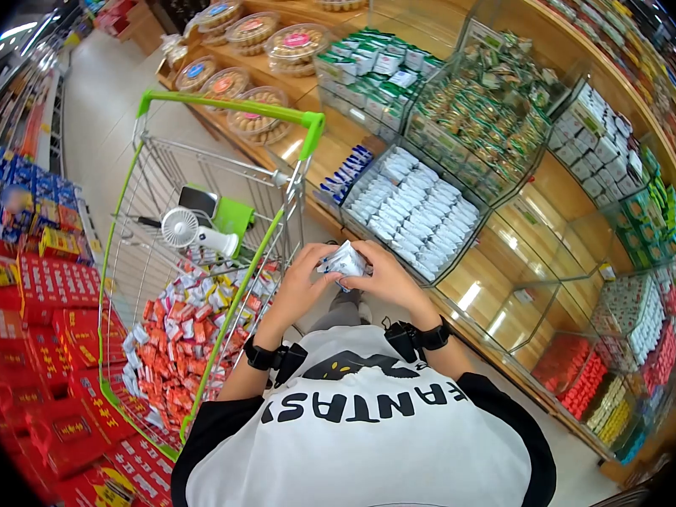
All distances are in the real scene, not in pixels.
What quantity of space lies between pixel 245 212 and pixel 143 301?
1.782ft

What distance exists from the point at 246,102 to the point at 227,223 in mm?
329

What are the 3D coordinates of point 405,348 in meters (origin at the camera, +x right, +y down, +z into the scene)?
(0.101, 0.145, 0.367)

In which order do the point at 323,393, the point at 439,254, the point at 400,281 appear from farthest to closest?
the point at 439,254 → the point at 400,281 → the point at 323,393

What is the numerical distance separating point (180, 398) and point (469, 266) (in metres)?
1.004

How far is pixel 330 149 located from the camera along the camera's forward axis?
84.0cm

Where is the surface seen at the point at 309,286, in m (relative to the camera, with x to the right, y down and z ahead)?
(-0.041, 0.047, 0.365)

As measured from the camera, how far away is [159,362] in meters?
0.638

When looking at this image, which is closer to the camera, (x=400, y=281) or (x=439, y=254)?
(x=400, y=281)

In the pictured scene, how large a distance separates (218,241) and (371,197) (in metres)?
0.405

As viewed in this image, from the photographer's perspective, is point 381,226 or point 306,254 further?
point 381,226

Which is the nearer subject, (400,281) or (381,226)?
(400,281)

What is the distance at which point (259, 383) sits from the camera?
0.349 meters

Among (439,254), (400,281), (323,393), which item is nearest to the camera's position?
(323,393)

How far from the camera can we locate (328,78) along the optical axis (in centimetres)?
57.9

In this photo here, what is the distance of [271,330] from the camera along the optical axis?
1.172 ft

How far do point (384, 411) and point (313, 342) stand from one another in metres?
0.308

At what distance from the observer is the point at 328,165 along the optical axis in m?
0.809

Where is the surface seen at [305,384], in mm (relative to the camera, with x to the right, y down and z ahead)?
(-35, 142, 256)

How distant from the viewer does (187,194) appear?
26.62 inches

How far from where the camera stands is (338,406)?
0.220m

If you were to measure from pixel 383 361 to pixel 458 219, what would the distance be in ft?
1.381

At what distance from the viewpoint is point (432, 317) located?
0.337 metres
